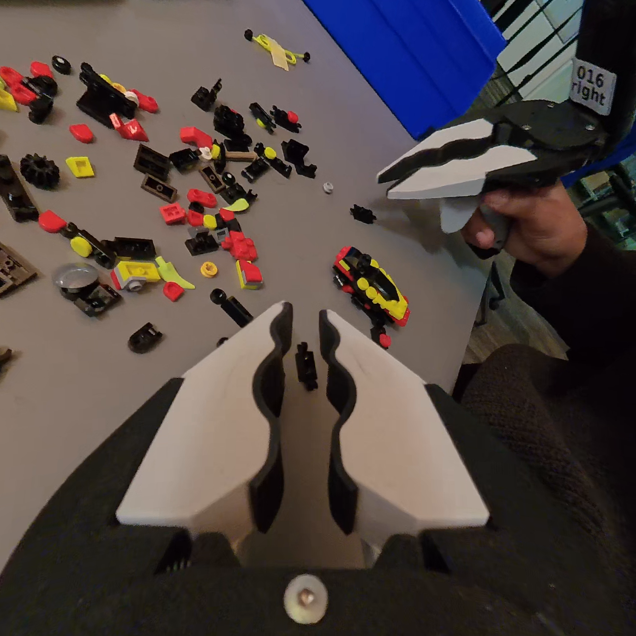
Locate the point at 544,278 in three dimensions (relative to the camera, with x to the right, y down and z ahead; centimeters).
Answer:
(22.9, -3.7, 38.4)

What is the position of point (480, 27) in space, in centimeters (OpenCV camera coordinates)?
(21.5, -38.0, 52.8)

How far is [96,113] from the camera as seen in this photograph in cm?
18.9

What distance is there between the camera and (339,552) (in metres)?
0.167

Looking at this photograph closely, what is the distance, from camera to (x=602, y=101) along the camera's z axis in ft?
0.903

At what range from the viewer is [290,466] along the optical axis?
0.561 feet

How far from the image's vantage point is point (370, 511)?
67mm

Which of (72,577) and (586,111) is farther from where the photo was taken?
(586,111)

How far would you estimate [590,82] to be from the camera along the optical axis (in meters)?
0.277

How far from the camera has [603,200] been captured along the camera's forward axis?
4.714 ft

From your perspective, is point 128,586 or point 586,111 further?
point 586,111

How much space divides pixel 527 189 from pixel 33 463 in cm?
33.9

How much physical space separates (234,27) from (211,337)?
27.6cm

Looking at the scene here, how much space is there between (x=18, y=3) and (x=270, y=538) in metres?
0.283

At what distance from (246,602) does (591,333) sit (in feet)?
1.419

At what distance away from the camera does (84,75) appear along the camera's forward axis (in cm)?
19.4

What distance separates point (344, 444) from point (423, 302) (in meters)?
0.255

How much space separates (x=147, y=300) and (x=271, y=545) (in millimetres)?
119

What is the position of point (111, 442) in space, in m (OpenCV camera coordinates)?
(-0.043, 0.027, 0.076)

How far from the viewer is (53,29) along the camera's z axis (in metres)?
0.201
